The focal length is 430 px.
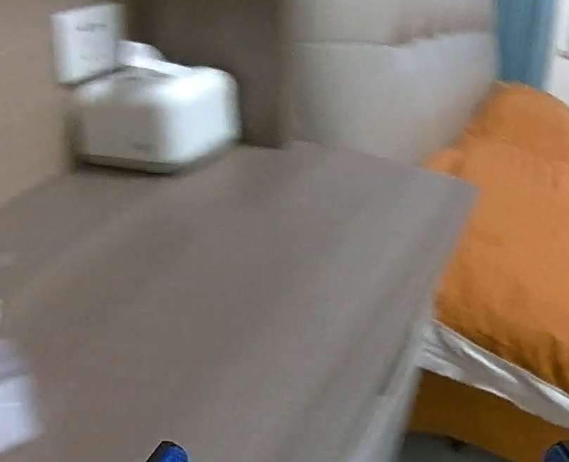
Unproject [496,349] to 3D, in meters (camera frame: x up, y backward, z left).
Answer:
(-0.179, -0.609, -0.335)

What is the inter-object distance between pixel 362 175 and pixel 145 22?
13.18 inches

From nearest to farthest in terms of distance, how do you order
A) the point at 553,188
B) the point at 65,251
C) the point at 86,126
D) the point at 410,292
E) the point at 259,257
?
1. the point at 410,292
2. the point at 259,257
3. the point at 65,251
4. the point at 86,126
5. the point at 553,188

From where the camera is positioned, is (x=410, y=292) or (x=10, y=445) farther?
(x=410, y=292)

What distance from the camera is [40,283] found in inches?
11.35

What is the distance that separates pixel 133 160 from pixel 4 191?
155 mm

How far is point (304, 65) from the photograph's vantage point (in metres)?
0.62

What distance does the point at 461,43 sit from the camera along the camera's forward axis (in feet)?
3.90

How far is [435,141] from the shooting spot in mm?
1008

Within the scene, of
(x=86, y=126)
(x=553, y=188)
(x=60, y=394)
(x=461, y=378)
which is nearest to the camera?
(x=60, y=394)

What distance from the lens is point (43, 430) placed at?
18.0 centimetres

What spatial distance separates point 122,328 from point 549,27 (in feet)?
7.47

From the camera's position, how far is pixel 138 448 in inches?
6.79

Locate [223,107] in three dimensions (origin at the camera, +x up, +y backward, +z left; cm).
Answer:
(13.0, -44.1, 6.6)

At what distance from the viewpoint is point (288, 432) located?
17.7cm

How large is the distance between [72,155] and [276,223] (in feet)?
1.00

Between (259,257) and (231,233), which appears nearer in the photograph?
(259,257)

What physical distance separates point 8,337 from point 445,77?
1121 mm

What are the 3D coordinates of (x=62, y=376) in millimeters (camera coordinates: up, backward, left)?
(-73, -211, 128)

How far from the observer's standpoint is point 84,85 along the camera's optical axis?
46.0 centimetres

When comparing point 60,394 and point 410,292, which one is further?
point 410,292

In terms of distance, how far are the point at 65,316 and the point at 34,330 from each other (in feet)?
0.08

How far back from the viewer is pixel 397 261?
11.18 inches
